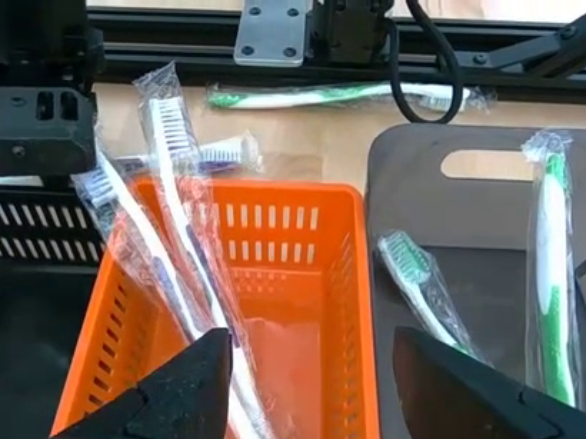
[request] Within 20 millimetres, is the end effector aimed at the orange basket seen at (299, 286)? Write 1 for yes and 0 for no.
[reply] 0
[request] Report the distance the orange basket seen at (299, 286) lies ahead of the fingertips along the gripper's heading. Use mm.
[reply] 135 millimetres
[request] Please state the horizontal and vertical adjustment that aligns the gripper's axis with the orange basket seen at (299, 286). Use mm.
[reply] right: 7 millimetres / down: 43 millimetres
